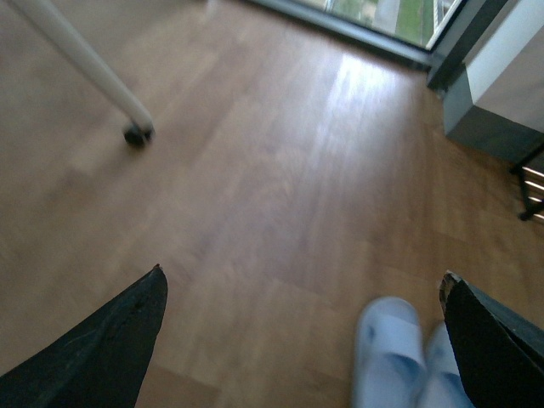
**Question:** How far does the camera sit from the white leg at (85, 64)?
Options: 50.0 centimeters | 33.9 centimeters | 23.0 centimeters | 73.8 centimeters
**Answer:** 50.0 centimeters

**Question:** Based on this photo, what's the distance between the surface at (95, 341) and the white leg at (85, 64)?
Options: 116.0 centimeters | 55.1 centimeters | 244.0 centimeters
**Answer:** 55.1 centimeters

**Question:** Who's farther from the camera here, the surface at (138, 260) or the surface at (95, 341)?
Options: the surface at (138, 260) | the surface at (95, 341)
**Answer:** the surface at (138, 260)

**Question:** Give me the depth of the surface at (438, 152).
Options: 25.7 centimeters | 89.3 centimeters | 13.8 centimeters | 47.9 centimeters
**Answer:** 89.3 centimeters

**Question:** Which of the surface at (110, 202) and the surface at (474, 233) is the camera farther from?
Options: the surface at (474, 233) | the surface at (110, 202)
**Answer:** the surface at (474, 233)

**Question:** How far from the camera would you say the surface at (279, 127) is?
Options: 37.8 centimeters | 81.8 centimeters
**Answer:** 81.8 centimeters

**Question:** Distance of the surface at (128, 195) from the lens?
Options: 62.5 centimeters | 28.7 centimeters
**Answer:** 62.5 centimeters

